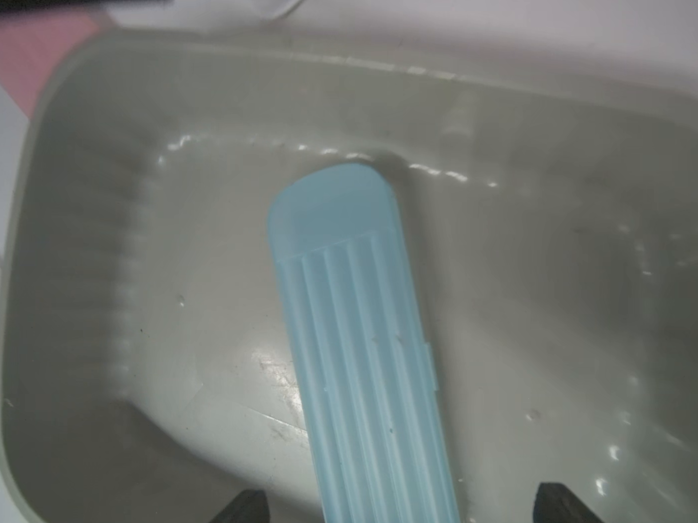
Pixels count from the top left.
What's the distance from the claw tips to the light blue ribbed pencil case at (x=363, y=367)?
About 76 mm from the light blue ribbed pencil case at (x=363, y=367).
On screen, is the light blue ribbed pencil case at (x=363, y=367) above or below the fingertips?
In the image, the light blue ribbed pencil case at (x=363, y=367) is above the fingertips.
